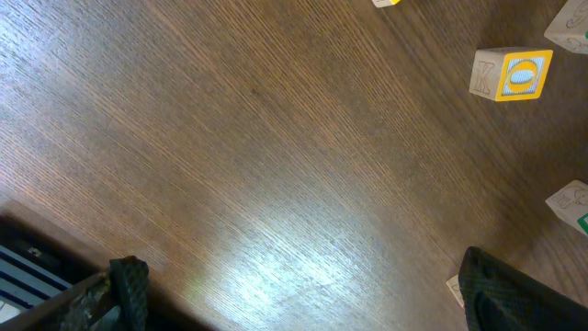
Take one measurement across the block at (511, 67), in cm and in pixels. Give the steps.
Real size ~ 3.3 cm
Opposite edges: (508, 100), (513, 47)
Size in the image = sqrt((513 - 508)**2 + (100 - 47)**2) = 53 px
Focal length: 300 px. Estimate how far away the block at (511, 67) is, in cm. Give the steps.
Depth = focal length * real size / size in the image = 300 * 3.3 / 53 = 18.7 cm
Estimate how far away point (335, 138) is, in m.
0.23
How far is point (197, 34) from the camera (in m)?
0.20
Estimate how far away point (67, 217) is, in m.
0.25
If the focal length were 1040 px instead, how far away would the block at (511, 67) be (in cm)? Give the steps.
Depth = focal length * real size / size in the image = 1040 * 3.3 / 53 = 64.8 cm
